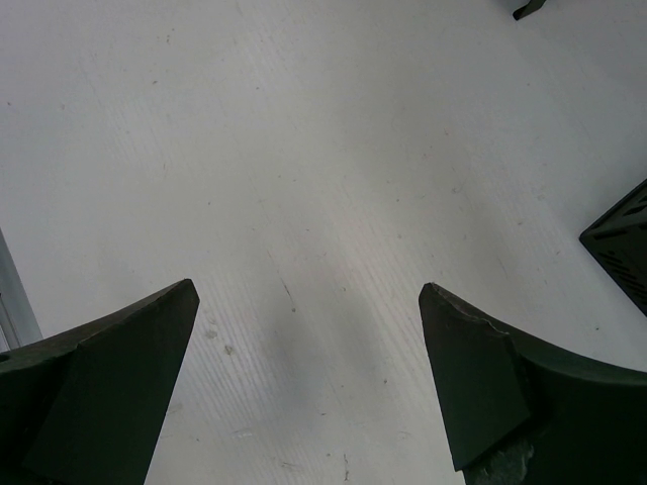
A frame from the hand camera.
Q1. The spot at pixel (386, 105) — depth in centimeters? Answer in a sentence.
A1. The picture puts the spot at pixel (386, 105) at a depth of 26.9cm.

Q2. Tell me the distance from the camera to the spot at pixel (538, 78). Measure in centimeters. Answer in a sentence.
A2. The estimated depth of the spot at pixel (538, 78) from the camera is 27.0cm.

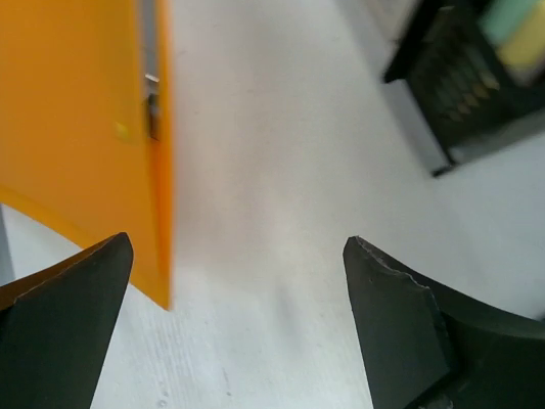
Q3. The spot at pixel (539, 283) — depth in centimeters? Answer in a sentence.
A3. The picture puts the spot at pixel (539, 283) at a depth of 34.7cm.

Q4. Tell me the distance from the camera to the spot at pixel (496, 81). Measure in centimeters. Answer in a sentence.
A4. The estimated depth of the spot at pixel (496, 81) from the camera is 24.6cm.

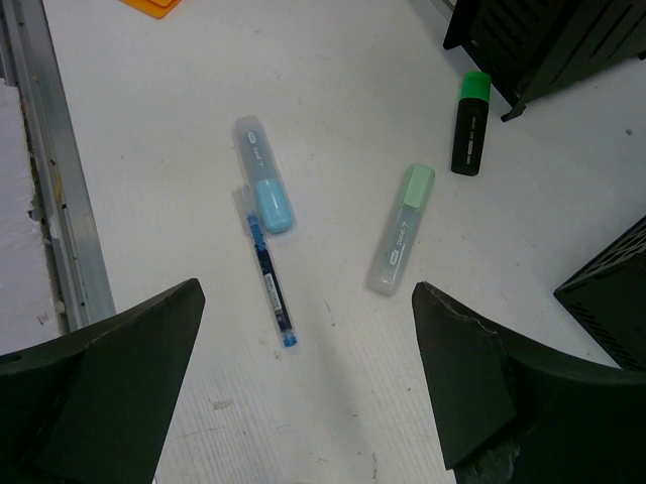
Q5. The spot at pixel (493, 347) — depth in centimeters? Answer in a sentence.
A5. The picture puts the spot at pixel (493, 347) at a depth of 8.6cm.

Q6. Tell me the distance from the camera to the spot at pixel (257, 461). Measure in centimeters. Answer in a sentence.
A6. The estimated depth of the spot at pixel (257, 461) from the camera is 27.3cm.

